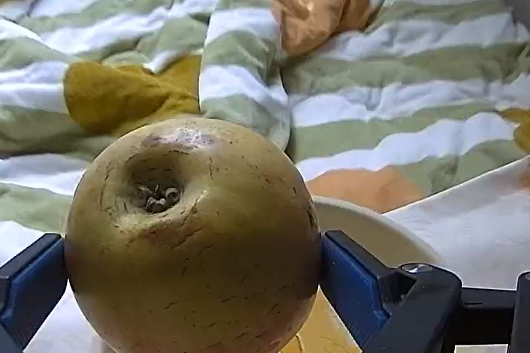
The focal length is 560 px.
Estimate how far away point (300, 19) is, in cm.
82.4
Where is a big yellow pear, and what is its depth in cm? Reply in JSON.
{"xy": [191, 239], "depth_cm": 11.3}
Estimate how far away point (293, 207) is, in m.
0.12
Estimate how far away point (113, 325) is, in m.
0.12
